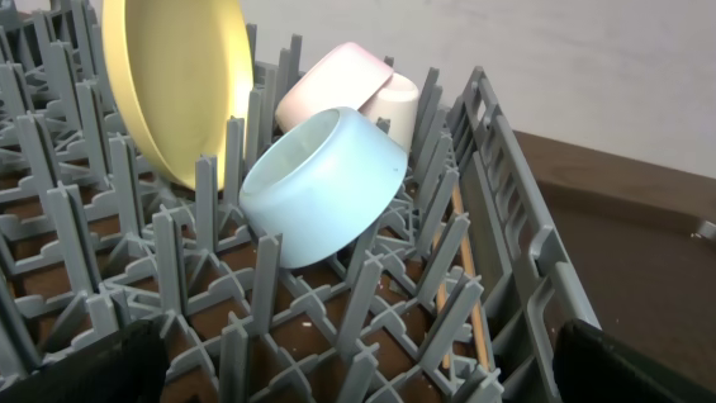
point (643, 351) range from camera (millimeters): 316
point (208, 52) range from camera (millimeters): 337
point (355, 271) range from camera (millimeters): 287
